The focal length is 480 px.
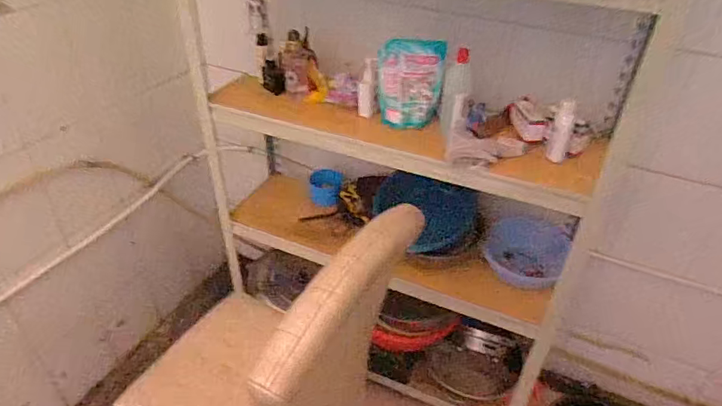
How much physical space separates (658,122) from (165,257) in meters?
1.568

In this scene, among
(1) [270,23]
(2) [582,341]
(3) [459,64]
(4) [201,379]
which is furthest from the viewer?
(2) [582,341]

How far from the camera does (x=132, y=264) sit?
1584 millimetres

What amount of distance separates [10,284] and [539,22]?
147.1cm

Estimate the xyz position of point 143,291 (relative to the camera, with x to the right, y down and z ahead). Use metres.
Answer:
(-0.742, 0.300, 1.631)

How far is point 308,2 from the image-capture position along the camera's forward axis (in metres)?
1.243

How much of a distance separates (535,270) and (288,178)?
2.669 feet

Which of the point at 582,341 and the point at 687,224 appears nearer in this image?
the point at 687,224

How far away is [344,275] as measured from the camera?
27.54 inches

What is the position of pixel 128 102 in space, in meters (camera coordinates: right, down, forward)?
(-0.690, -0.299, 1.424)

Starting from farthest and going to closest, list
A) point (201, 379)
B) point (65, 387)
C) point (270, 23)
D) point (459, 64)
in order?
point (65, 387) → point (270, 23) → point (201, 379) → point (459, 64)

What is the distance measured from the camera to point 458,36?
3.786 ft

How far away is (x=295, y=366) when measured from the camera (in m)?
0.619

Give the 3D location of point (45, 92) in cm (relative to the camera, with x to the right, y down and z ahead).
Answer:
(-79.0, -27.6, 120.1)

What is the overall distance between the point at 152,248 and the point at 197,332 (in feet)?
1.787

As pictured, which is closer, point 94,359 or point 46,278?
point 46,278

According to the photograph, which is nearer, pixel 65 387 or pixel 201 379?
pixel 201 379

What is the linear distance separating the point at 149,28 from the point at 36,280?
777 mm

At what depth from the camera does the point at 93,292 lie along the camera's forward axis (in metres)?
1.486

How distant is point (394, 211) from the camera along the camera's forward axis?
0.820 m

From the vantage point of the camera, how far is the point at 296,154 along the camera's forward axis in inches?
61.45

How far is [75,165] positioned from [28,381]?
2.045 feet

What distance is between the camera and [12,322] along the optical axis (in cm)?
128.3
